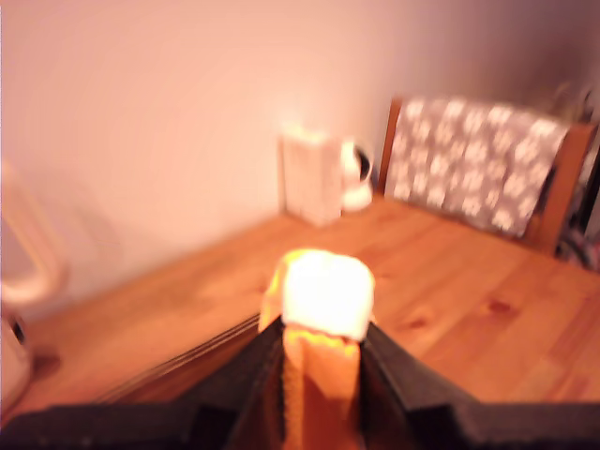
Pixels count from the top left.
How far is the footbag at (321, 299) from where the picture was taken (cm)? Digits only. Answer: 10.3
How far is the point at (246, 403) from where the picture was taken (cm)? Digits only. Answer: 7.7
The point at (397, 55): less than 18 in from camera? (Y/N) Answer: N.
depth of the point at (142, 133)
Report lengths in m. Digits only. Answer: 0.545
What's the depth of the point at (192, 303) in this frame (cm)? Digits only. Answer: 55.5
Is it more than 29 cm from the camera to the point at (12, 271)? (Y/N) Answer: Y.
